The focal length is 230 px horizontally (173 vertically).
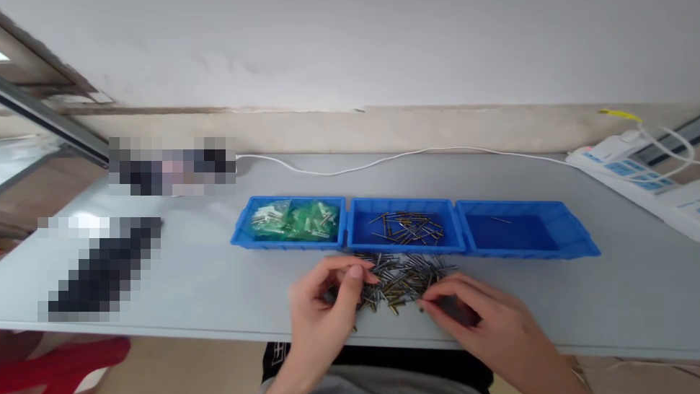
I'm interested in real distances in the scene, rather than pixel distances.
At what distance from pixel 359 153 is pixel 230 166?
257 mm

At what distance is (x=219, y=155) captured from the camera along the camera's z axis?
0.421m

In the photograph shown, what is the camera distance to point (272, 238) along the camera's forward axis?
0.337 m

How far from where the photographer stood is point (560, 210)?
31.1 centimetres

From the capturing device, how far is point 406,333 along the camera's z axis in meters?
0.269

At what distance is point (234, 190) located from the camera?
1.445 ft

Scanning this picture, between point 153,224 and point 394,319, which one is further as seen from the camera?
point 153,224

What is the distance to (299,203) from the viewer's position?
34.1 cm

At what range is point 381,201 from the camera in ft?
1.132

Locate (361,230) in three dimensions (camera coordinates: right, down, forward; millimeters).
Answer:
(18, 67, 354)

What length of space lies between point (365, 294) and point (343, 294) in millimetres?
83

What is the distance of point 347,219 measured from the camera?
0.316 meters

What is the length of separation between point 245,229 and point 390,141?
0.324 meters

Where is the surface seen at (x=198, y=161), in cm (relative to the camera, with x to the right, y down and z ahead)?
(-27.3, -8.6, 40.4)

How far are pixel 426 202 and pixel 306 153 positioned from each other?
274mm

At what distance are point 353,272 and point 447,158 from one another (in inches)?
14.06

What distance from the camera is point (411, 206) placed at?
344 mm

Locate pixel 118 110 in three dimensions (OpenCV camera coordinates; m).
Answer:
(-0.417, -0.206, 0.397)

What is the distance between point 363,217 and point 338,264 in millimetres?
138
